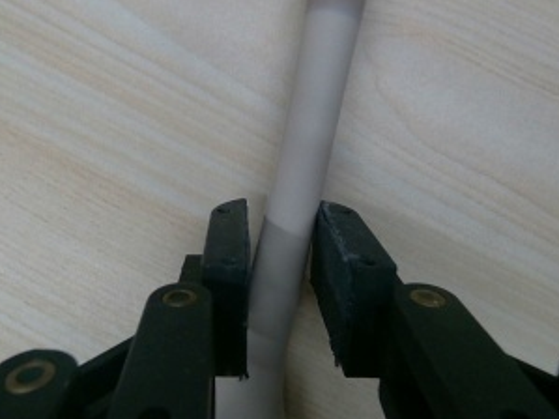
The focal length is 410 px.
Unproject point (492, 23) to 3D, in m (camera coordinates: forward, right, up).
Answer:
(0.126, 0.063, 0.055)

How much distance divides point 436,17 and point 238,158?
0.072m

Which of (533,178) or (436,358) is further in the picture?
(533,178)

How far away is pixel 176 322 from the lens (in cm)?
6.4

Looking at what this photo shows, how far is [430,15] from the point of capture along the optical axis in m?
0.124

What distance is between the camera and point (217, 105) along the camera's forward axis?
0.119 metres

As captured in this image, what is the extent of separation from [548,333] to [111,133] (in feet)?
0.454

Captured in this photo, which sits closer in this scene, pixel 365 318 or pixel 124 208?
pixel 365 318

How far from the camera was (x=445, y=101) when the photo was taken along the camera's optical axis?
0.123 m

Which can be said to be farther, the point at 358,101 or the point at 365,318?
the point at 358,101

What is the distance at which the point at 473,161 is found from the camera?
0.123 metres

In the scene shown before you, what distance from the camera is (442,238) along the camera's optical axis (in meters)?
0.121

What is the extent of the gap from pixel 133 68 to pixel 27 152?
0.040 meters

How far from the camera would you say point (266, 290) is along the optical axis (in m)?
0.092

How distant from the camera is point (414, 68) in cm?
12.3

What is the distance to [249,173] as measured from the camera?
118 mm

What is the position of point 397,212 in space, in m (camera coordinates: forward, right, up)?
(0.120, 0.034, -0.001)

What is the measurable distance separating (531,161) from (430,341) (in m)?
0.086

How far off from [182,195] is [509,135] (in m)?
0.097

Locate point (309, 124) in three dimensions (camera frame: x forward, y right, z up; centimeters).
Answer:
(9.2, 0.6, 1.9)

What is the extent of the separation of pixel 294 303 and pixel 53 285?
7.2 cm
